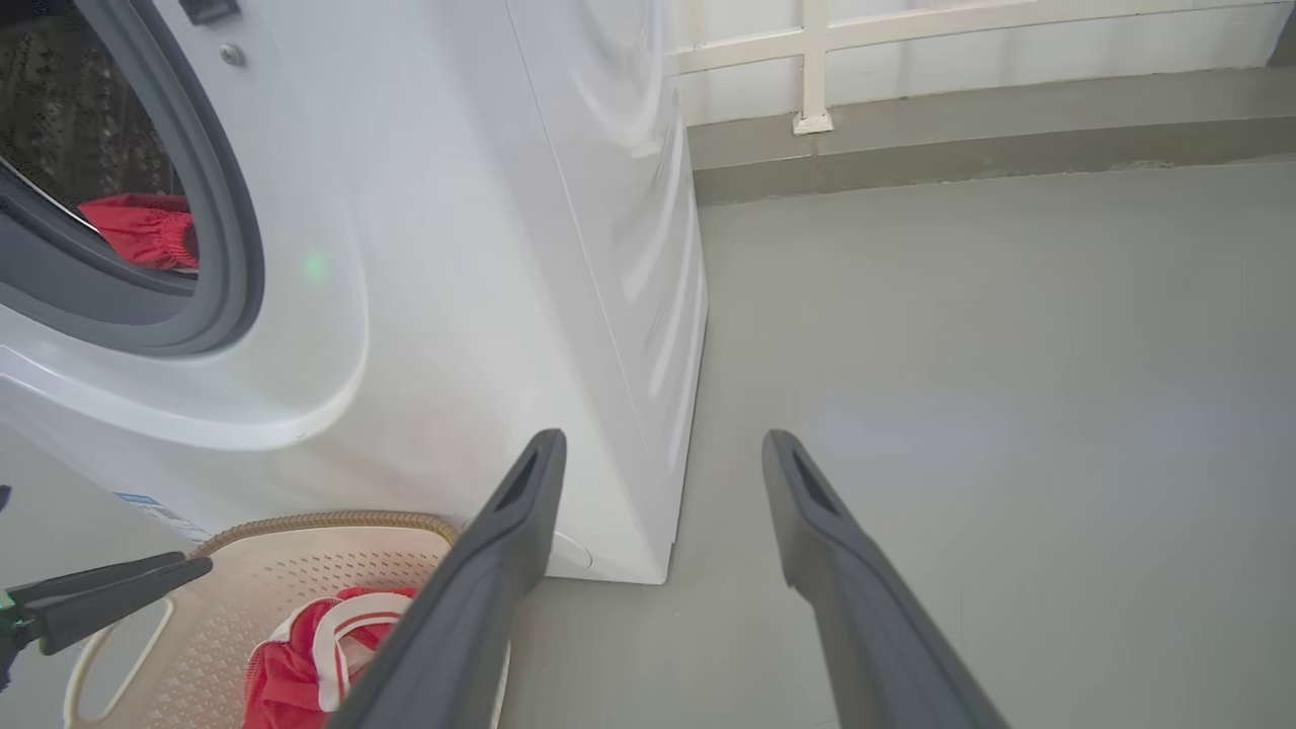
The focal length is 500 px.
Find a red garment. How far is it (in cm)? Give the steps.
Position in the image: (142, 231)
Edges: (138, 194), (138, 265)
Apparent size = 265 - 194 = 71 px
Real size ≈ 4.8 cm
Distance from the camera = focal length · real size / apparent size = 500 · 4.8 / 71 = 33.8 cm
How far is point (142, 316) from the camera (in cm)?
31.1
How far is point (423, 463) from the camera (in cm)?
31.5
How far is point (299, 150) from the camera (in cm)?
19.3
